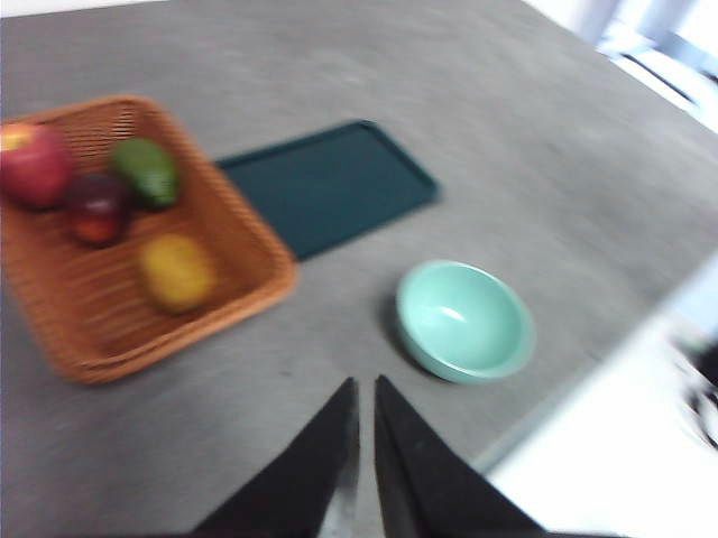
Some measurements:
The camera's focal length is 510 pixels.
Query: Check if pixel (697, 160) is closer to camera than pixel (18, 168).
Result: no
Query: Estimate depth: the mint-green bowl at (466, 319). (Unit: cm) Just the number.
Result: 51.6
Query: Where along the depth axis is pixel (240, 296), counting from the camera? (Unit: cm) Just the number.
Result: 47.2
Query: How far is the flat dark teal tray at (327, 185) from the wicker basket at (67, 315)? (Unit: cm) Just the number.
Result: 30.3
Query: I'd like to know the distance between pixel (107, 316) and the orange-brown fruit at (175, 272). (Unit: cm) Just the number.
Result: 7.2
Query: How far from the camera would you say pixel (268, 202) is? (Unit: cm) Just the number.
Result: 56.4
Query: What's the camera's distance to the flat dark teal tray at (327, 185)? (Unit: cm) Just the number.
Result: 60.1
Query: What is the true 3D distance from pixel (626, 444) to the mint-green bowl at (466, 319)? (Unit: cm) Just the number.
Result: 18.3
